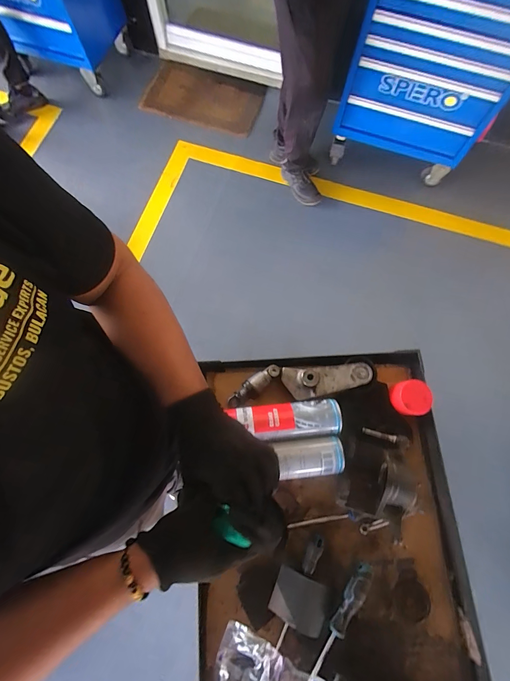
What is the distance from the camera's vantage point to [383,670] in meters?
0.494

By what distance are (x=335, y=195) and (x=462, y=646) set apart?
1.832 metres

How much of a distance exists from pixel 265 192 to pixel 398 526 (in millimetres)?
1783

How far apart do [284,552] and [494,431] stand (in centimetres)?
160.2

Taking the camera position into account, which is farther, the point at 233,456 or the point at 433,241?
the point at 433,241

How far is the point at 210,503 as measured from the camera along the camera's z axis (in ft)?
1.096

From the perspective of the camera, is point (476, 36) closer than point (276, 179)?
Yes

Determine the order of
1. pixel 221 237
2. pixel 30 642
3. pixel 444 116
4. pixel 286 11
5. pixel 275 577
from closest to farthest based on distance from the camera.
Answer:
1. pixel 30 642
2. pixel 275 577
3. pixel 286 11
4. pixel 444 116
5. pixel 221 237

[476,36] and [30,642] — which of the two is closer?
[30,642]

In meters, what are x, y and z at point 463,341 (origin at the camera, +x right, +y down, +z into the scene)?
(1.197, 0.003, 1.762)

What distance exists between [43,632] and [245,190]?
198.0cm

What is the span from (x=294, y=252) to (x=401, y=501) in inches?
65.05

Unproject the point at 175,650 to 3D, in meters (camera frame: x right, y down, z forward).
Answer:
(-0.300, 1.170, 1.159)

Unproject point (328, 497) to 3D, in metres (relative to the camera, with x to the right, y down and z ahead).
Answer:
(0.137, 0.293, 0.573)

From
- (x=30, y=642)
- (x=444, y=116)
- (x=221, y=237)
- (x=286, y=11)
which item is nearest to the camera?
(x=30, y=642)

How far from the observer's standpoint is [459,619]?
52.5cm

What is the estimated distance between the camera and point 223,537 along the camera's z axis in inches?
13.04

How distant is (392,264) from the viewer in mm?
1805

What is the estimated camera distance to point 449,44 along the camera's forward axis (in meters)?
1.237

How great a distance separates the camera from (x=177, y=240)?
87.89 inches

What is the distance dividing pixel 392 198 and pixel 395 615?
1858 mm

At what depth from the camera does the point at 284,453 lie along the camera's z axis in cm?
54.1

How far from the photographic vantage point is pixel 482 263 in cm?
174.5
